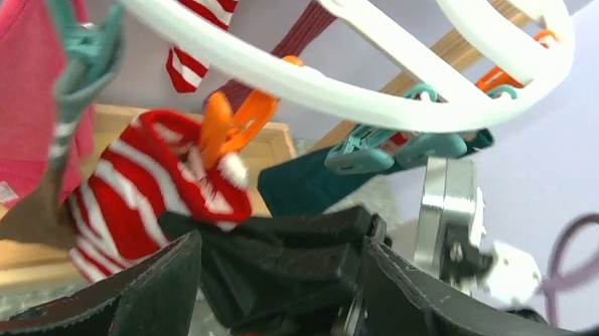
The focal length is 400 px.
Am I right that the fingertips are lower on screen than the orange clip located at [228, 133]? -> yes
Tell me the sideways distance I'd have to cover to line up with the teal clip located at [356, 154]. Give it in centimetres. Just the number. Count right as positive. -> +4
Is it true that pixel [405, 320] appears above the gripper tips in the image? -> no
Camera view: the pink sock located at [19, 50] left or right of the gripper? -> left
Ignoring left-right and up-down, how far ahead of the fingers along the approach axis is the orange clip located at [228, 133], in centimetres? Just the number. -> 5
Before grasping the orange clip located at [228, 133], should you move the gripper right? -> no
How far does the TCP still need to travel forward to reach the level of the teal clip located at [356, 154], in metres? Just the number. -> 0.06
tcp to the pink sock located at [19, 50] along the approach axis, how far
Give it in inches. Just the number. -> 8
